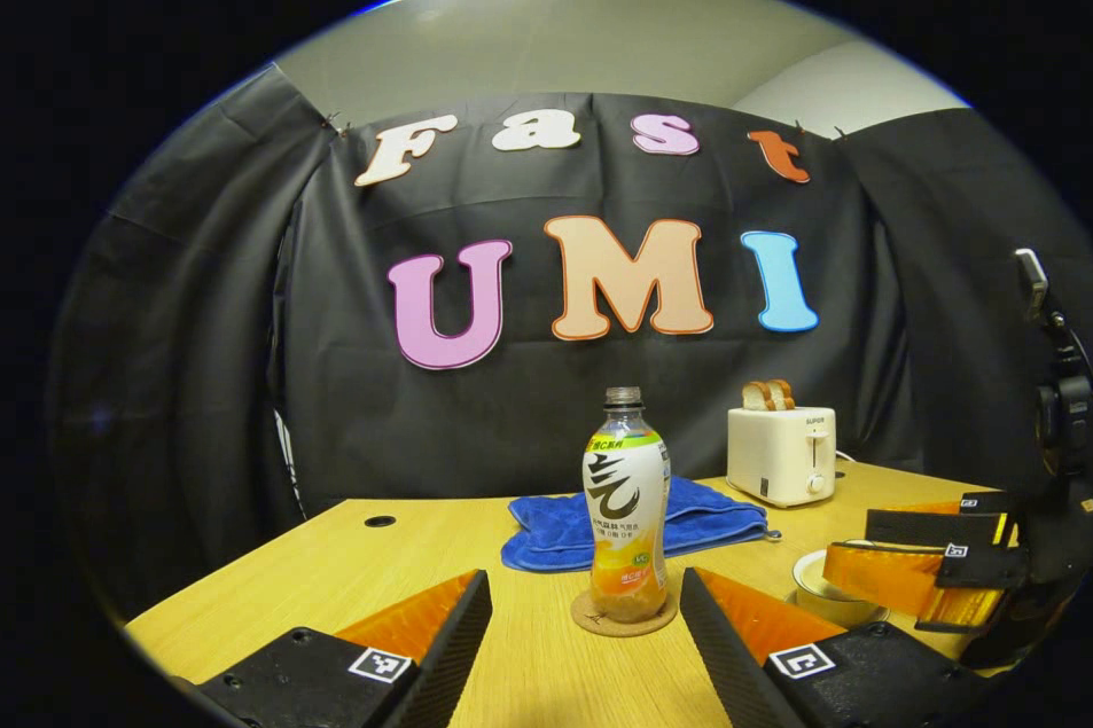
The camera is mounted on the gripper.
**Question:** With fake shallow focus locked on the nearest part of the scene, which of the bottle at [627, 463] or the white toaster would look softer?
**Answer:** the white toaster

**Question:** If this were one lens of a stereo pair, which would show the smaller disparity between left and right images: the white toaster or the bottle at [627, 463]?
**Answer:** the white toaster

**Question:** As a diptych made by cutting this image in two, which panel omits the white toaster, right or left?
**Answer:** left

